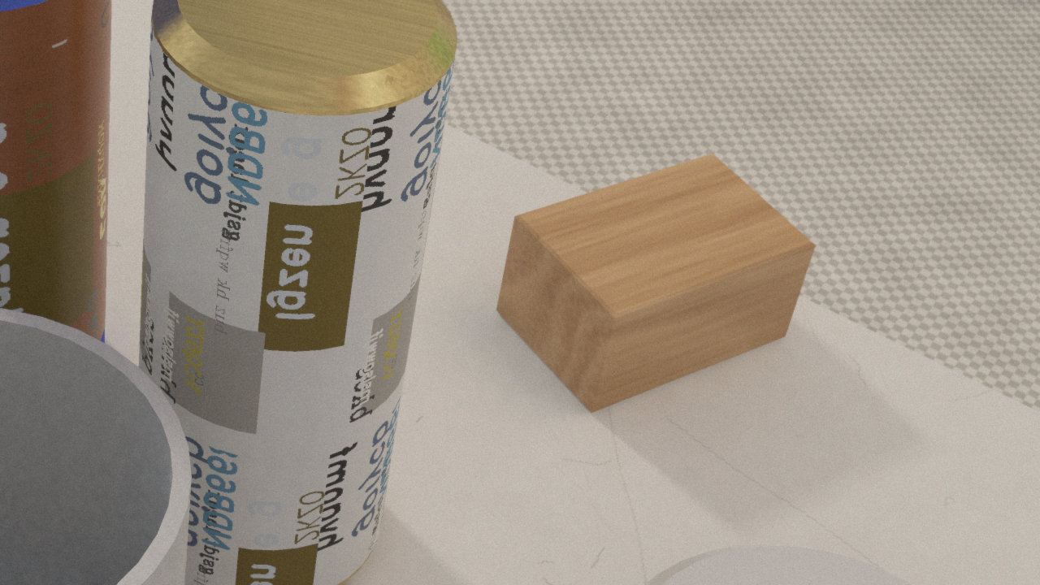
Please give distance of the block at (652, 279) from point (448, 166). [centimetres] 9.6 cm
Distance between point (55, 152) and point (653, 148) please
[centimetres] 138.9 cm
At what distance from the camera does the block at (652, 279) appear in centimetres? 44.9 cm
Taking point (132, 391) as the closer one, how much farther is point (448, 166) in centimetres? 19.7 cm
Can you tell if point (709, 331) is closer to the camera than point (177, 31)? Reply YES or NO. NO
Between point (653, 148) and point (574, 320), which is at greater depth? point (653, 148)
Quick sanity check: point (55, 152) more than 28 cm out from the camera? Reply YES or NO. YES
Measure how far point (574, 320) and point (132, 391) are from each other. [centimetres] 14.9 cm
